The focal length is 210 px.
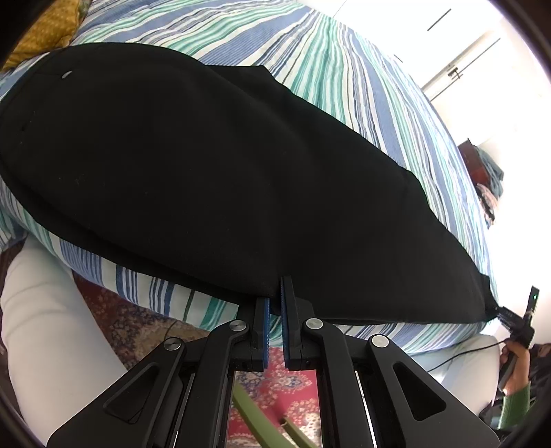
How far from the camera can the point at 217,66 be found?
169 mm

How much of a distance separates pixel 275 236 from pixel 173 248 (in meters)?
0.059

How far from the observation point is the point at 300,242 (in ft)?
0.442

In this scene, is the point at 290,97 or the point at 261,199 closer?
the point at 261,199

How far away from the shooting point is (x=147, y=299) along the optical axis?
0.108 metres

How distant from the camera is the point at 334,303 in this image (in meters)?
0.128

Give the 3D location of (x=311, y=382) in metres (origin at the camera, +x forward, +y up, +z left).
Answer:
(0.560, -0.507, -0.120)

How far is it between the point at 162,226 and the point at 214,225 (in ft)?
0.090

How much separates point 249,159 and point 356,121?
0.686ft

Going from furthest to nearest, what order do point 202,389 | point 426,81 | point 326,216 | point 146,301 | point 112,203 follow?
1. point 426,81
2. point 326,216
3. point 146,301
4. point 112,203
5. point 202,389

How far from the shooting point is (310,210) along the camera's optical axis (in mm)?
144

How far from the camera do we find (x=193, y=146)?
4.40 inches

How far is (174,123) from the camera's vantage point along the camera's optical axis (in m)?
0.109

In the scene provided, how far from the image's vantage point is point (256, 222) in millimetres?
120

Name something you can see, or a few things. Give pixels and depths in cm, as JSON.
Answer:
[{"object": "black pants", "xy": [206, 179], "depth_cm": 11.1}]

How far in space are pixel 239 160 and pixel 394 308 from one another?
0.523ft

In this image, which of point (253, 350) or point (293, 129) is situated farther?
point (293, 129)

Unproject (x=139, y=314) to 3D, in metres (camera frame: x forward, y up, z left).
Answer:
(0.440, -0.223, 0.356)
